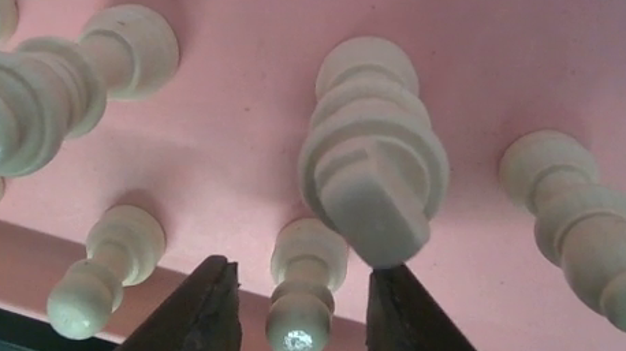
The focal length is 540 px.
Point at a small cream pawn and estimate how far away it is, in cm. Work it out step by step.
Position in the image: (127, 242)
Edge pixels: (53, 328), (153, 215)
Size in the image = sqrt((153 - 53)^2 + (328 - 215)^2) = 151 px
True size: about 2.9 cm
Distance from the camera = focal length * true size / size in the image = 540 * 2.9 / 151 = 10.4 cm
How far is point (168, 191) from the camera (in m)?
0.113
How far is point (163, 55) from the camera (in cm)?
9.8
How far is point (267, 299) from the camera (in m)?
0.118
